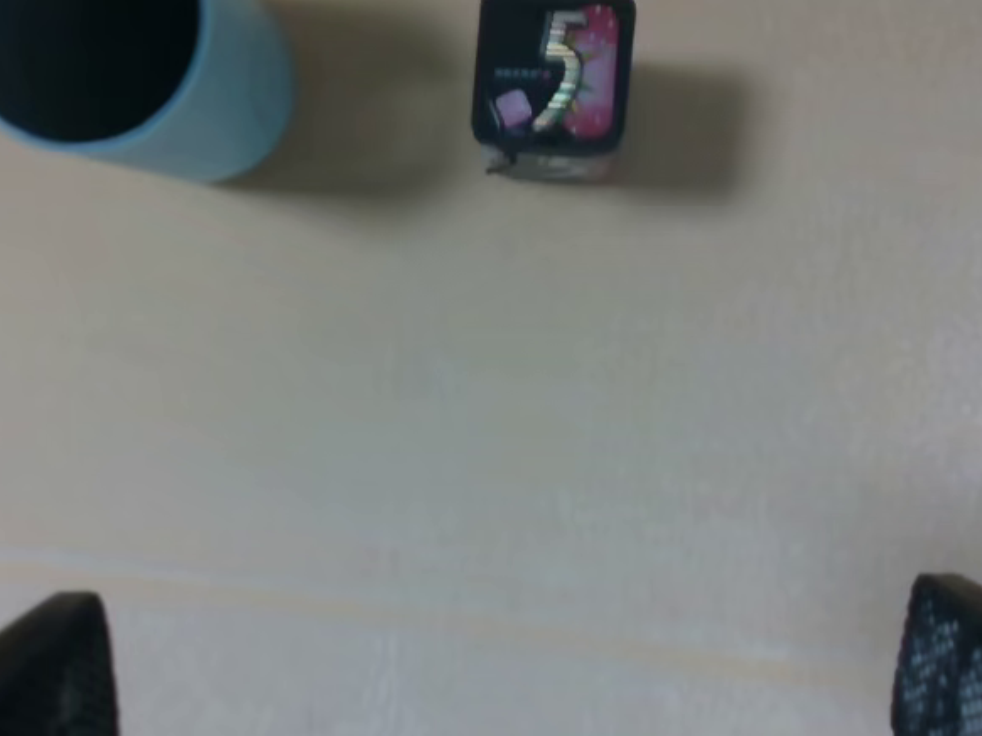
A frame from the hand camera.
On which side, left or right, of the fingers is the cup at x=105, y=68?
left

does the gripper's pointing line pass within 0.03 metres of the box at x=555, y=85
no

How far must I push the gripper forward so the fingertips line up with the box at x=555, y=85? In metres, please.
0.177 metres

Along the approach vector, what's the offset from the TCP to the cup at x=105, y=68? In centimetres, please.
23.9 centimetres

